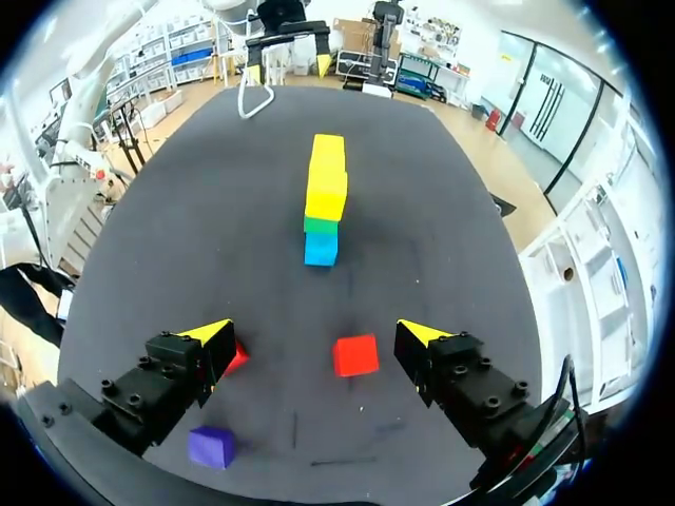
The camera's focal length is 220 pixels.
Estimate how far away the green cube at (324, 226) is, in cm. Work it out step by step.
Real size ≈ 2.9 cm
Edge pixels: (304, 224), (336, 228)
Size in the image = √((336 − 304)² + (228 − 224)²) = 32 px
Depth = focal length × real size ÷ size in the image = 220 × 2.9 ÷ 32 = 19.9 cm
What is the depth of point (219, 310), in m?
0.192
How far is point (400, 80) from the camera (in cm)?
286.5
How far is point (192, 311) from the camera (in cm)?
18.7
